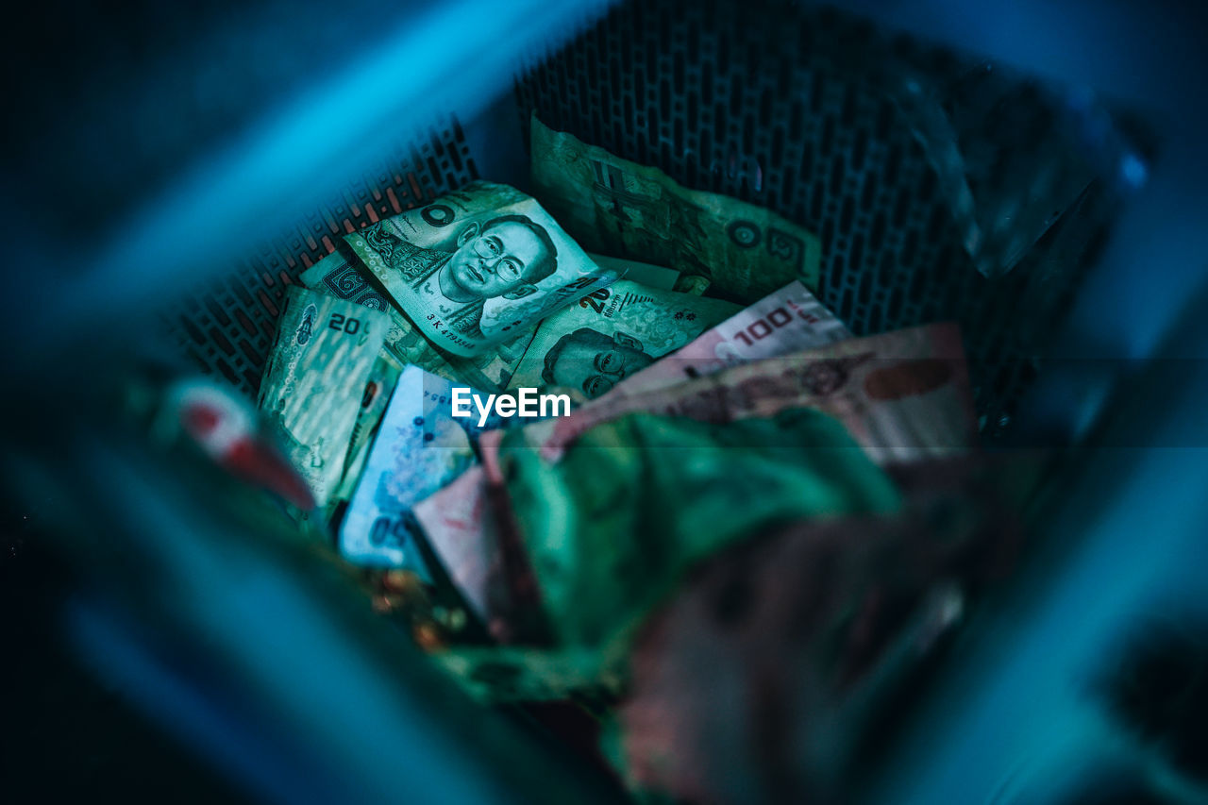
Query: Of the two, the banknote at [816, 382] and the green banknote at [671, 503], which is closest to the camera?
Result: green banknote
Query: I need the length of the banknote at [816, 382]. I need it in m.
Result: 0.157
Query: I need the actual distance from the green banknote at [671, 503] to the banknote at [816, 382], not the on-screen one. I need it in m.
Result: 0.090
